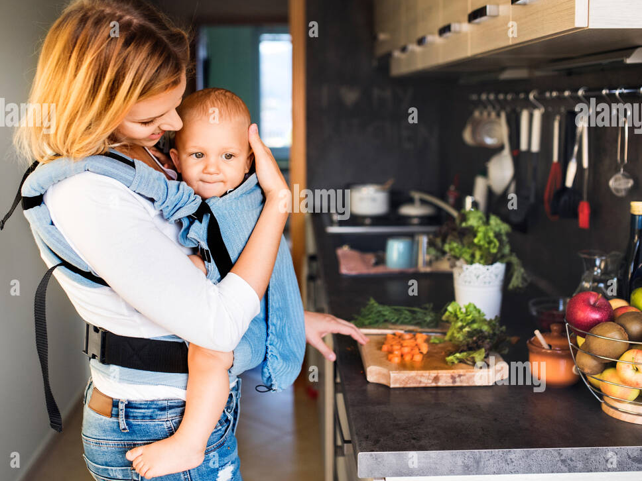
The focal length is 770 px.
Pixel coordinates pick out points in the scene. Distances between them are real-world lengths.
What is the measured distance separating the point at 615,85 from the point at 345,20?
2350 mm

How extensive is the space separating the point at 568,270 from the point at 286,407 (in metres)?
2.06

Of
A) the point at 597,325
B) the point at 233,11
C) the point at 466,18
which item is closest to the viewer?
the point at 597,325

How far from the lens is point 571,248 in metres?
2.10

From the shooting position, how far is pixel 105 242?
1.03 m

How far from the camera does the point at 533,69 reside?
2.15 meters

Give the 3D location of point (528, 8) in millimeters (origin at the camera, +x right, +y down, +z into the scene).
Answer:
(355, -397, 1310)

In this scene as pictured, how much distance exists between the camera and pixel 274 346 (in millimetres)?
1377

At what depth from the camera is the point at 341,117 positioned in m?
3.99

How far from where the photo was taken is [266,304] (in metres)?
1.38

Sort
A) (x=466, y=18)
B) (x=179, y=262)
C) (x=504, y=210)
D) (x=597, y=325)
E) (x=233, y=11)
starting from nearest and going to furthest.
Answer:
(x=179, y=262)
(x=597, y=325)
(x=466, y=18)
(x=504, y=210)
(x=233, y=11)

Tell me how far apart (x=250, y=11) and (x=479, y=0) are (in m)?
4.81

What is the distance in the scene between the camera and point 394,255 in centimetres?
271

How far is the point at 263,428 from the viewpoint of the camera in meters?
3.57

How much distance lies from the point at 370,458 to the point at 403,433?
3.8 inches

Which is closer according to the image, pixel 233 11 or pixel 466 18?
pixel 466 18

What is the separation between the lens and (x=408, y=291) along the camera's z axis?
2404 mm

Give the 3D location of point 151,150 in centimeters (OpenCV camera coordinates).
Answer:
(-29, -15, 132)

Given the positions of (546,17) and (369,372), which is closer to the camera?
(546,17)

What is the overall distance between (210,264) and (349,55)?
2920mm

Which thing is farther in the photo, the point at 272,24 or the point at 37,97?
the point at 272,24

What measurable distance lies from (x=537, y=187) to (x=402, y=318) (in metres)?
0.78

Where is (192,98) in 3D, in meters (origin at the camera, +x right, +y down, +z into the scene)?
(-0.23, -0.25, 1.35)
